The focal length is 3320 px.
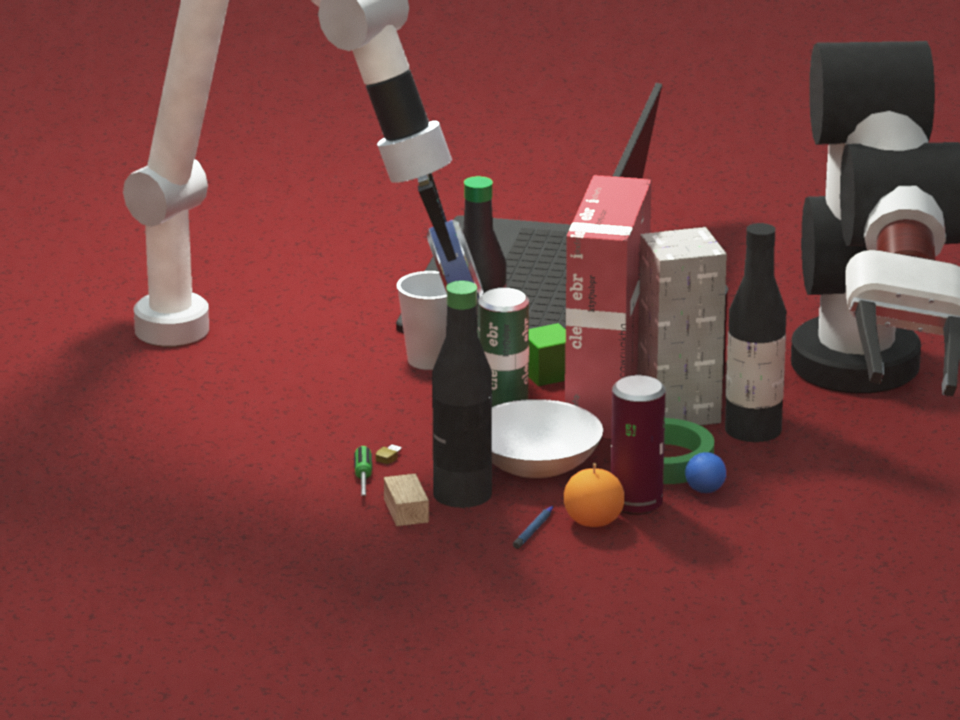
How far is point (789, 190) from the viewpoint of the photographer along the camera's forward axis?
4.090m

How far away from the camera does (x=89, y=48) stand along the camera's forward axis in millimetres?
4540

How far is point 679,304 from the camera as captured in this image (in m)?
3.448

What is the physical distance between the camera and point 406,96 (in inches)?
132.63

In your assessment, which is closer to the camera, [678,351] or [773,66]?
[678,351]

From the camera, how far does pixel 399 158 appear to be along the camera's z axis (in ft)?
11.074

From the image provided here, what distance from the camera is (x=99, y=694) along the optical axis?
9.954 ft

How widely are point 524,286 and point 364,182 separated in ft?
1.272

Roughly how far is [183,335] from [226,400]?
0.144 m

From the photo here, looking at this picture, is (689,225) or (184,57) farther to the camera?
(689,225)

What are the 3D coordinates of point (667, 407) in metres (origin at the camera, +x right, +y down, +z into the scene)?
(0.197, 0.050, 3.498)

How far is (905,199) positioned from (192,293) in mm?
835

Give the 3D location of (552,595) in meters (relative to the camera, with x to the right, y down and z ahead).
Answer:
(0.070, 0.226, 3.195)

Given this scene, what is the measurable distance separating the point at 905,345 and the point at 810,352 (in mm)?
106

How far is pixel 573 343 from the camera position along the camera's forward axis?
3451 mm

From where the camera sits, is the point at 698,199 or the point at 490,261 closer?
the point at 490,261

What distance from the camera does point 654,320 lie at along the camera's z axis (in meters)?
3.466
